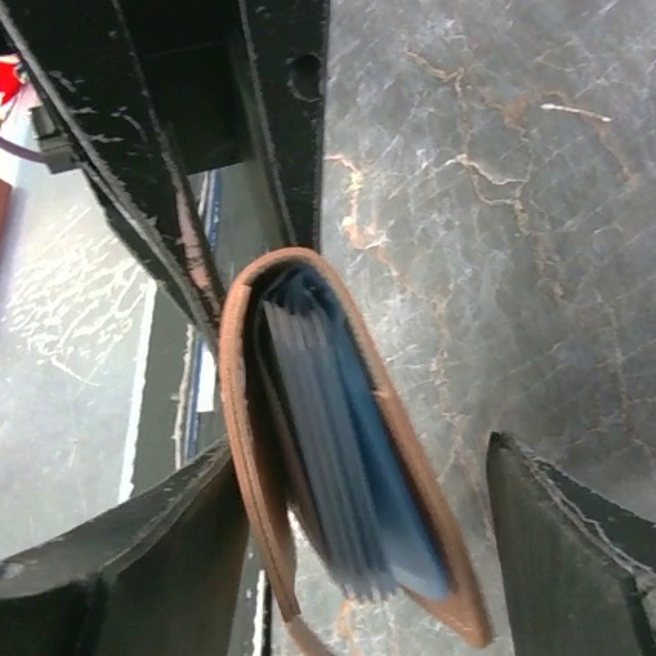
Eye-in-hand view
(1) The card holder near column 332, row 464, left or right of the fingertips, and how much, in millimetres?
Solution: left: 6
